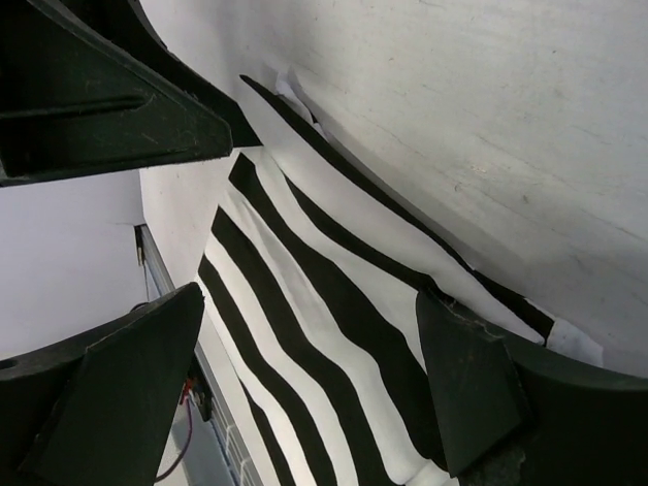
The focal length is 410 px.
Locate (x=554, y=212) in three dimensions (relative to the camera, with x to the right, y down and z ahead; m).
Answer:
(0.063, -0.008, 0.109)

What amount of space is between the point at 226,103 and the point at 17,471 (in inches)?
8.41

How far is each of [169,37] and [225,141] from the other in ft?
0.962

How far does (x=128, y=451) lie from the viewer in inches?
3.73

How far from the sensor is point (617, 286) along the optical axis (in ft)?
0.325

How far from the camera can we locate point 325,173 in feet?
0.596

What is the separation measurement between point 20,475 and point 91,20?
232mm

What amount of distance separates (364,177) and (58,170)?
0.393 ft

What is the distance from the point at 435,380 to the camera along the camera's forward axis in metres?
0.125

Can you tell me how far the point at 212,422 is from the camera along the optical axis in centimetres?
57.8

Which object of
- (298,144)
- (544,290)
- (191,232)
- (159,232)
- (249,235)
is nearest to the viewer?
(544,290)

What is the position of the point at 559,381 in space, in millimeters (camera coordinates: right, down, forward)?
(37, 22, 63)

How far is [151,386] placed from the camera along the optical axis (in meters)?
0.107

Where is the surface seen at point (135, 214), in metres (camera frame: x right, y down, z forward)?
(-0.370, -0.057, 0.793)

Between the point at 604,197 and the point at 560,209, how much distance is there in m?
0.011

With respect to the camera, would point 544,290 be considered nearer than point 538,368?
No

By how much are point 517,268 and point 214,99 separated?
0.641 feet

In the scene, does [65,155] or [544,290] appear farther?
[65,155]

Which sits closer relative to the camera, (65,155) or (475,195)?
(475,195)

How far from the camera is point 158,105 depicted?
157 mm

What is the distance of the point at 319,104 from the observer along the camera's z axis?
7.69 inches

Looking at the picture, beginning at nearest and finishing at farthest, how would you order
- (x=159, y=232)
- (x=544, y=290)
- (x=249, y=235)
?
(x=544, y=290) < (x=249, y=235) < (x=159, y=232)

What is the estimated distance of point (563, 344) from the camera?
113 mm
